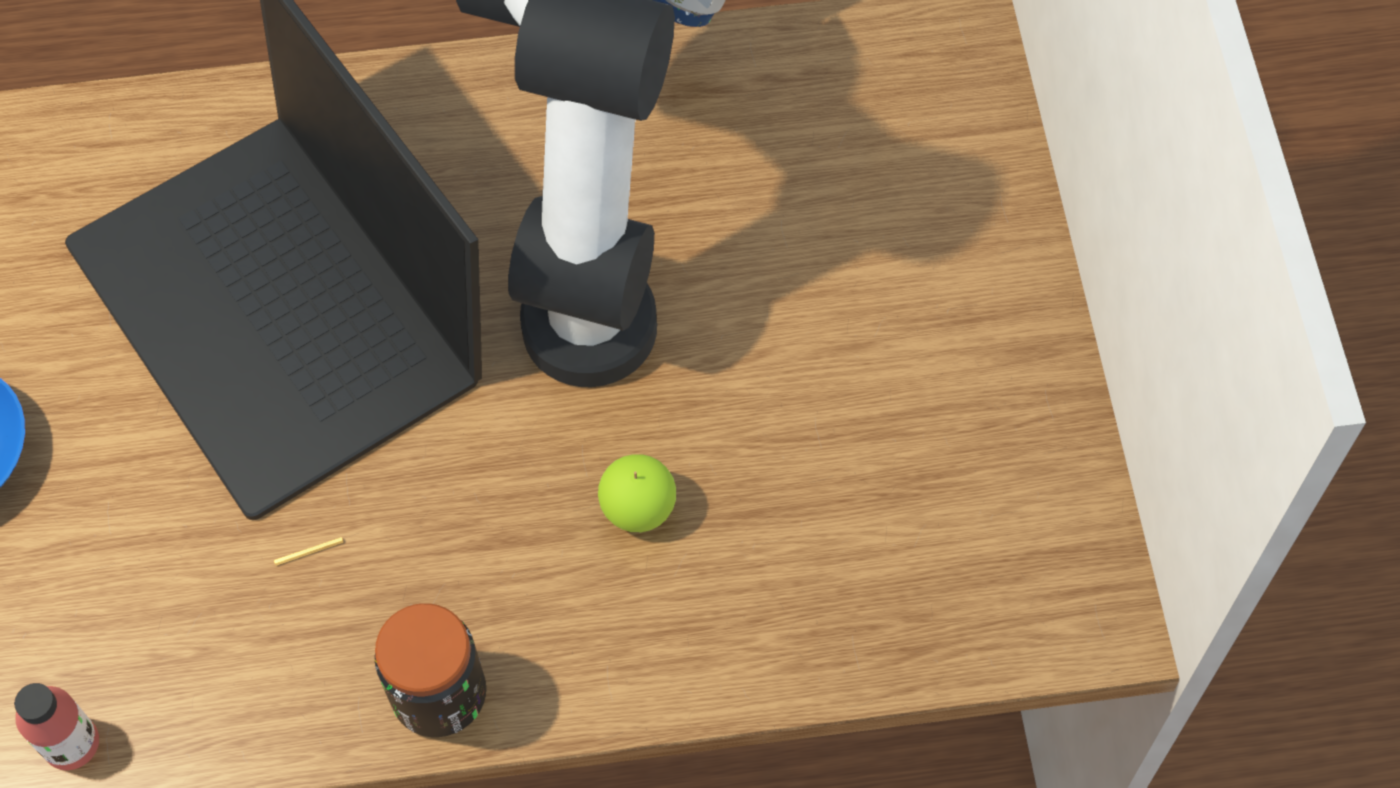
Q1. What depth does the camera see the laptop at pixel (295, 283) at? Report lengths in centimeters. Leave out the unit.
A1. 193

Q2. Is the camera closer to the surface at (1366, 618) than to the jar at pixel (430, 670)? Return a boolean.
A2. False

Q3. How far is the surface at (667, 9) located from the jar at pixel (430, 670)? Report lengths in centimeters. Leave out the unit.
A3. 55

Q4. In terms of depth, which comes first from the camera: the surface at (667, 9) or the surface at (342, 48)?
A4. surface at (667, 9)

